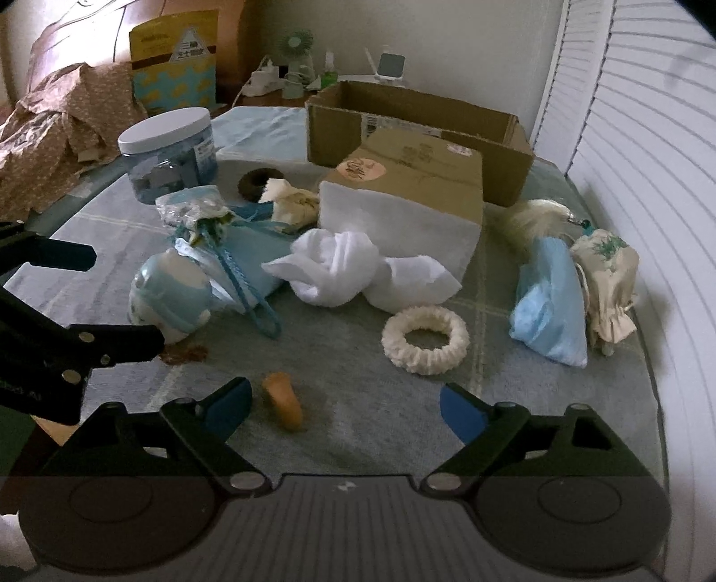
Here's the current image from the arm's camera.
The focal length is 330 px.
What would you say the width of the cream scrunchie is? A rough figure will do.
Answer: 2 inches
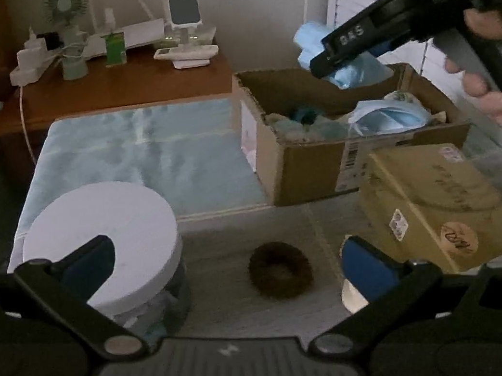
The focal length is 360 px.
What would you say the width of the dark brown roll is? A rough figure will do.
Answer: 2 inches
